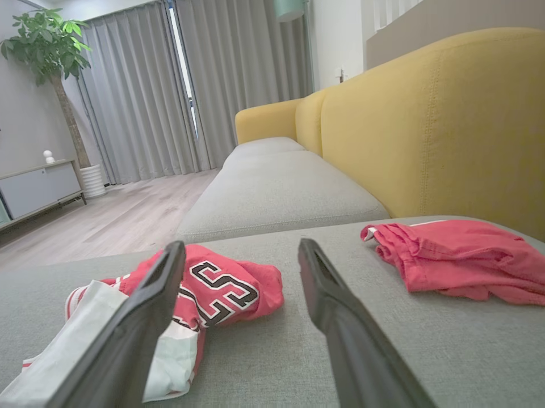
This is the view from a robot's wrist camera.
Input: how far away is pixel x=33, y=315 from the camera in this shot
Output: Approx. 32 cm
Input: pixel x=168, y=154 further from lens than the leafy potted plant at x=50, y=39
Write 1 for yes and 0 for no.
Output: 1
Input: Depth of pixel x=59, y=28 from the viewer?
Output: Approx. 261 cm
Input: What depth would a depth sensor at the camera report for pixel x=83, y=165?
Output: Approx. 301 cm
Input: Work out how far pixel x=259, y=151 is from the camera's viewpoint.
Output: Approx. 184 cm
